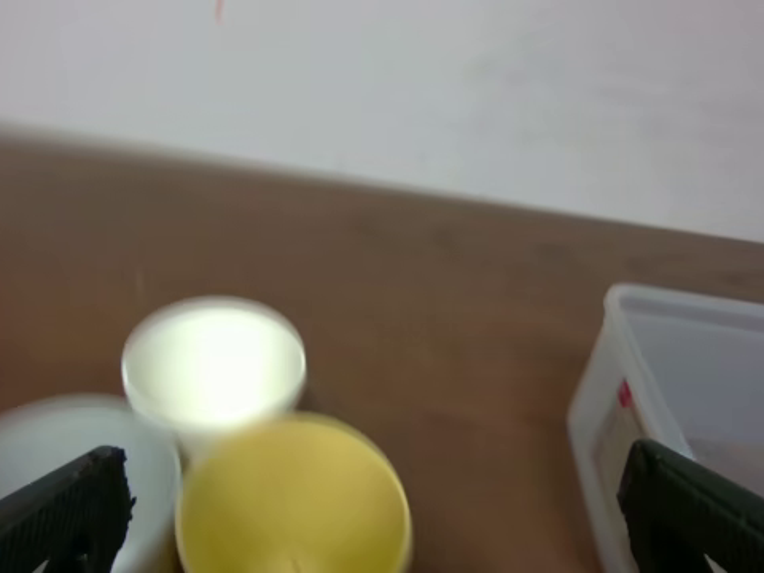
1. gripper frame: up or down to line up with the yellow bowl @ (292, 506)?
In the tool frame, pointing straight at the yellow bowl @ (292, 506) requires the gripper to move down.
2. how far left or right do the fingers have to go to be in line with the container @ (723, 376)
The lateral shift required before the jaws line up with the container @ (723, 376) is 21.6cm to the right.
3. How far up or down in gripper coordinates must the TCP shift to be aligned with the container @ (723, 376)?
The gripper's vertical error to the container @ (723, 376), expressed in its own frame, is 11.2cm down.
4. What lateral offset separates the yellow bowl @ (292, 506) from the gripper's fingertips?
In the left-right direction, the yellow bowl @ (292, 506) is displaced from the claw by 2.9cm to the left.
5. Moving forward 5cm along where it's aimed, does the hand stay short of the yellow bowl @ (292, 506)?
Yes
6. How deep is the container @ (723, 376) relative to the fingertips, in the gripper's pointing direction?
The axial distance from the jaws to the container @ (723, 376) is 18.4cm.
